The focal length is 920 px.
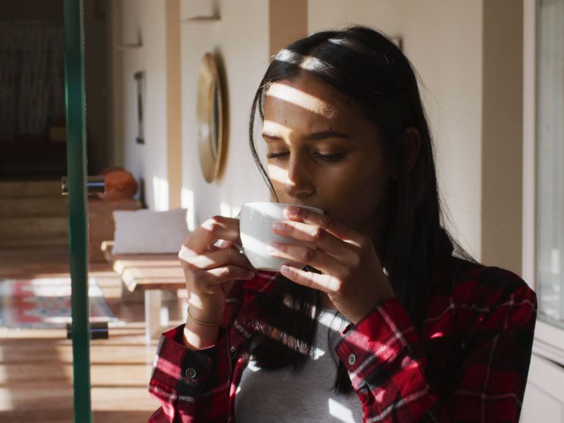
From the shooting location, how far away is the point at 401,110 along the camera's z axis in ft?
3.36

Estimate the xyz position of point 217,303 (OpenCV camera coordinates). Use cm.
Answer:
(-7, 10, 101)

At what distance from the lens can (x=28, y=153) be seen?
1246 centimetres

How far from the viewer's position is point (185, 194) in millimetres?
8826

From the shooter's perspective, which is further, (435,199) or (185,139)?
(185,139)

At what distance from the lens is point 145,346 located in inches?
230

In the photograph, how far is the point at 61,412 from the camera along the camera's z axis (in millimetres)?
4335

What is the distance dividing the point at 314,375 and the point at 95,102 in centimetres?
1258

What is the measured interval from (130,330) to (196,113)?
7.09 ft

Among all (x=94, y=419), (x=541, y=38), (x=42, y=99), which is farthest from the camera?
(x=42, y=99)

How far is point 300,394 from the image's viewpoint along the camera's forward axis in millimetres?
1021

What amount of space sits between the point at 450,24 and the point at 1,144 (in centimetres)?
1005

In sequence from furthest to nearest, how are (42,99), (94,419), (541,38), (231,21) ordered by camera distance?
(42,99), (231,21), (94,419), (541,38)

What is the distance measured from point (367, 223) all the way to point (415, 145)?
0.10 m

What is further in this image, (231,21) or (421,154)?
(231,21)

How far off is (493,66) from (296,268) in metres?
2.19

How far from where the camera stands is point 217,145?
682 centimetres

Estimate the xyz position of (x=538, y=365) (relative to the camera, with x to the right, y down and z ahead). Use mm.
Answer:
(796, 478, 2851)

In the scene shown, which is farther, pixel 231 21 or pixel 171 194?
pixel 171 194

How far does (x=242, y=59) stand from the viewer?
5.90m

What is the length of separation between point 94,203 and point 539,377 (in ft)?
23.1

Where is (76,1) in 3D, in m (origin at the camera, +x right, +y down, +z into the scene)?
(-0.23, -0.23, 1.02)

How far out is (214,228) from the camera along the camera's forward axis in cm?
99
